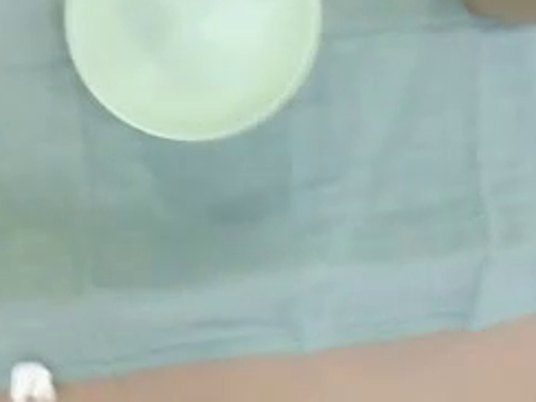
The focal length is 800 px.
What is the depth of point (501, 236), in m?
0.452
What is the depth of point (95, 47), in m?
0.356
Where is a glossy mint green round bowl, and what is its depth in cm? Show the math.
Location: (192, 5)
Edge pixels: (64, 15), (319, 15)
Apparent span = 319 − 64 = 255 px
Real span ≈ 12.1 cm
Distance from the camera = focal length × real span ÷ apparent span = 800 × 12.1 ÷ 255 = 38.0 cm
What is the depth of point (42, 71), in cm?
39.1
